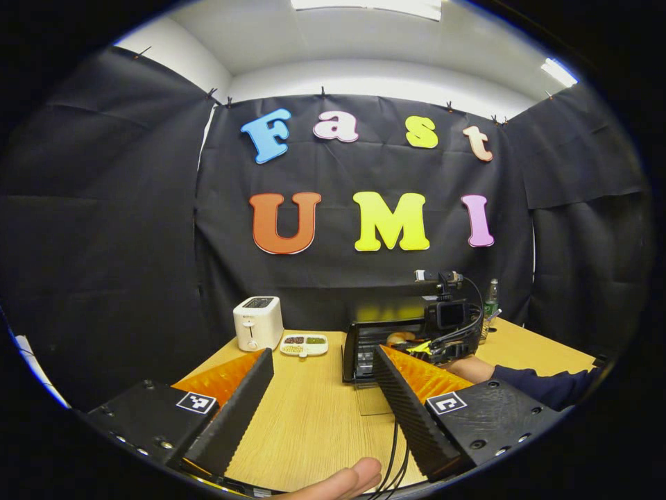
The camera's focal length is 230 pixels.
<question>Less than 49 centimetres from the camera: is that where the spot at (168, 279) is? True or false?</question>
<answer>False</answer>
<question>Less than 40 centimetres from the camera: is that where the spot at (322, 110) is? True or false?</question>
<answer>False</answer>
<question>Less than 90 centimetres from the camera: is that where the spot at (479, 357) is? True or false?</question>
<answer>True</answer>
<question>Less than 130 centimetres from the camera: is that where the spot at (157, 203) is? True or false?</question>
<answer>True</answer>
